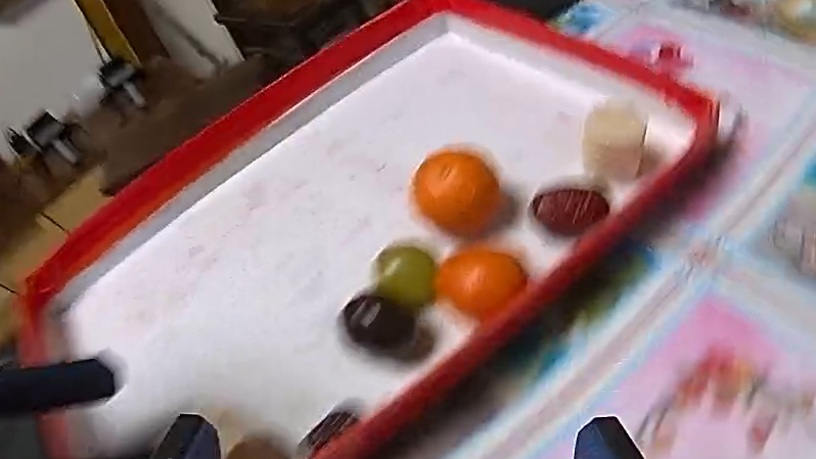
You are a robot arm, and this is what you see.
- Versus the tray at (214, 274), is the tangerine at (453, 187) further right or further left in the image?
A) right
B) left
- A
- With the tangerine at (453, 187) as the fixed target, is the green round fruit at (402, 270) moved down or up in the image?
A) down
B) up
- B
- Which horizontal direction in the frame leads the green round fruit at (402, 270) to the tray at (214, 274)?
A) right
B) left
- B
